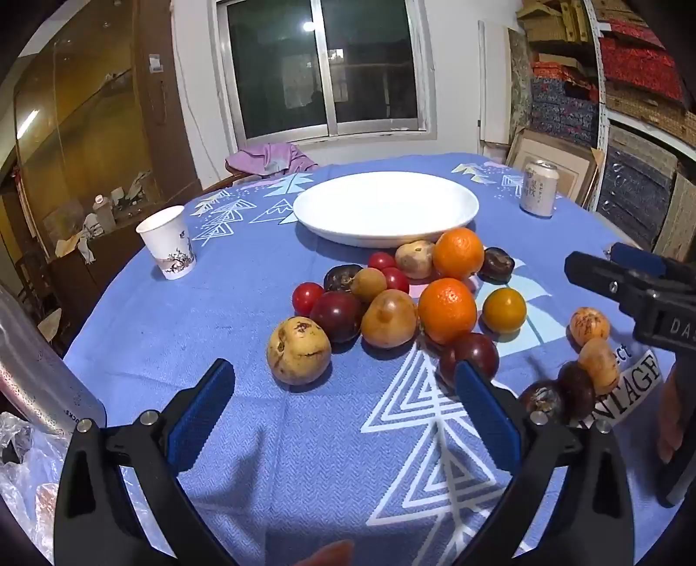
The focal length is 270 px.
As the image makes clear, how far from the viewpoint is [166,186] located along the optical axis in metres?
0.992

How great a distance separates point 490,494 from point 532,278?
0.730ft

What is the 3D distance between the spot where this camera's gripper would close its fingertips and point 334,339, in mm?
61

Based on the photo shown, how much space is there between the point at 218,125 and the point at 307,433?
1.548m

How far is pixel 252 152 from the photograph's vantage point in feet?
3.510

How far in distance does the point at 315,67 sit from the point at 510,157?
49.81 inches

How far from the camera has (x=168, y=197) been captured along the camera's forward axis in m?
1.012

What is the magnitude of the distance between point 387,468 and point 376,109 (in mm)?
1654

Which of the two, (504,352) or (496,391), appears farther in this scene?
(504,352)

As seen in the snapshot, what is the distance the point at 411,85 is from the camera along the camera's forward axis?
1212 millimetres

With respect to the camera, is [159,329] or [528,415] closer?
[528,415]

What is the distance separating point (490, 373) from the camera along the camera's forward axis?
0.138 m

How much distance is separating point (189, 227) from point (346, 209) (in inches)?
12.57

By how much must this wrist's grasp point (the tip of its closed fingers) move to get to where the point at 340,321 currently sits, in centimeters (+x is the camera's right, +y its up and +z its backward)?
(-0.2, 1.0, -5.8)

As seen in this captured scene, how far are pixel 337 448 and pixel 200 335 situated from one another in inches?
6.52

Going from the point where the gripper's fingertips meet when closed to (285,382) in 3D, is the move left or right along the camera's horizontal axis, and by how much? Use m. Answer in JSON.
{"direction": "left", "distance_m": 0.039}

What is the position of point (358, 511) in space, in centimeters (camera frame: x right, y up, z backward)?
(0.8, -12.0, -10.6)

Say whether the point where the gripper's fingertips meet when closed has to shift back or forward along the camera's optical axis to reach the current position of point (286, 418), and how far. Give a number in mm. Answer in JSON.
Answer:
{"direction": "forward", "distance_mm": 27}

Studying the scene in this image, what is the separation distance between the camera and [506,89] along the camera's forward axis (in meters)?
1.042

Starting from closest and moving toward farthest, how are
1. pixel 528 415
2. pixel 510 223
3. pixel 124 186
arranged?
pixel 528 415, pixel 510 223, pixel 124 186

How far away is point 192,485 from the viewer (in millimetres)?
115

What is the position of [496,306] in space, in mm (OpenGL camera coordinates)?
(117, -15, -179)

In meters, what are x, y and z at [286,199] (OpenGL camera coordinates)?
(-0.110, 0.167, -0.488)

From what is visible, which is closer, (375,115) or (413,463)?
(413,463)

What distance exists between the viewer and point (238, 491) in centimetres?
11.6

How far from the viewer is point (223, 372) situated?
9.7cm

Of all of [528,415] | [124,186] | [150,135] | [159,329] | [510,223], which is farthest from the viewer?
[124,186]
